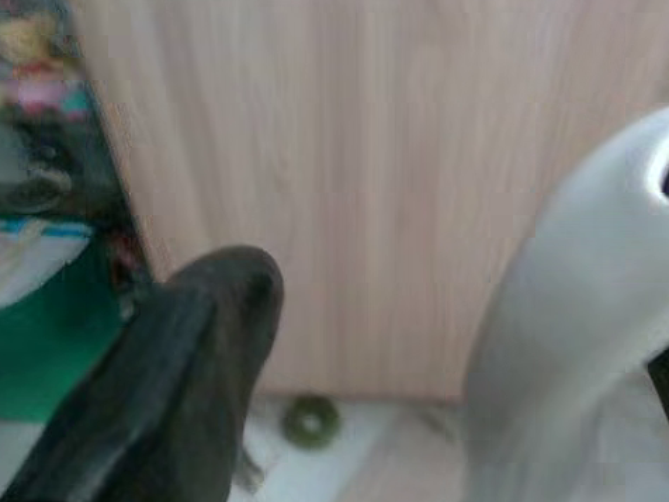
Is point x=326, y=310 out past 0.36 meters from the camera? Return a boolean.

true

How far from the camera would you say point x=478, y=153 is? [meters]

0.565 meters

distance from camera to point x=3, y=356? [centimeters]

84.8 centimeters

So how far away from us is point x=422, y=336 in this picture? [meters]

0.751 meters

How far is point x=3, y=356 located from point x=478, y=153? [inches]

28.9 inches

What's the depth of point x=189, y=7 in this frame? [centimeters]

49.8 centimeters

